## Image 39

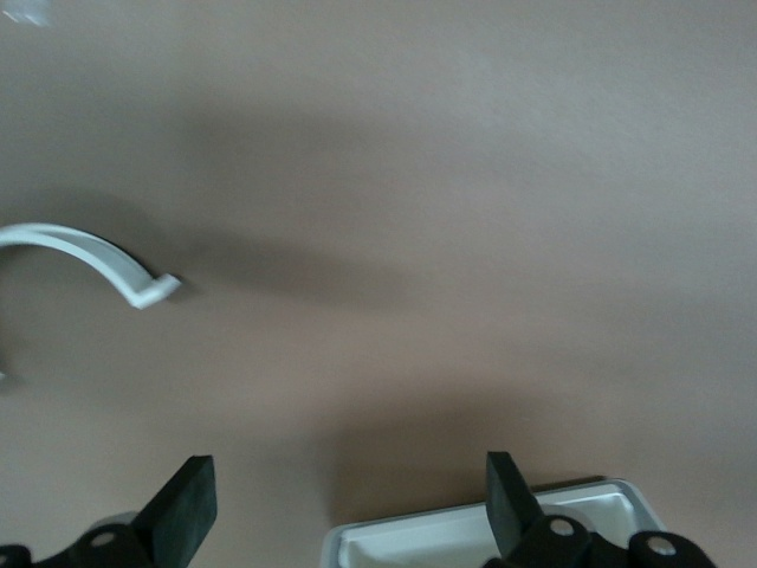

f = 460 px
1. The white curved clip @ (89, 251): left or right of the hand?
Left.
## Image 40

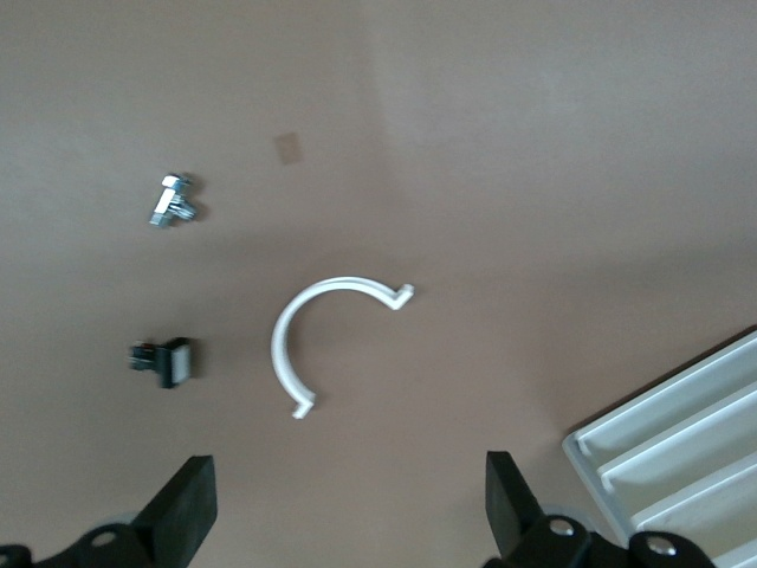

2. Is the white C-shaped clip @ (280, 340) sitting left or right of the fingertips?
Left, no doubt.
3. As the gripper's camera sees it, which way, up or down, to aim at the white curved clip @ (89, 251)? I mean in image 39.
Go up to aim at the white curved clip @ (89, 251).
